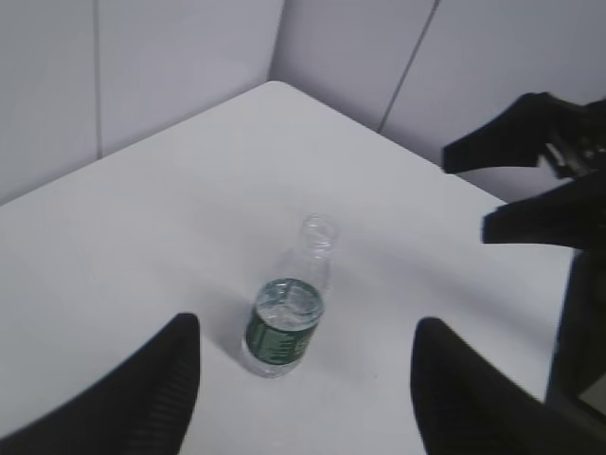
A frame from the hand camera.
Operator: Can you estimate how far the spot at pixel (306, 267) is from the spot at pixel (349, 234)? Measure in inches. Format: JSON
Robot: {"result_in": 9.5}
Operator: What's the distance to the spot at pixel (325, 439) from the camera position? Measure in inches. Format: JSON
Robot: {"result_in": 15.9}
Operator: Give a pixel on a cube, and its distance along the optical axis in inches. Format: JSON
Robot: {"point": null, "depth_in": null}
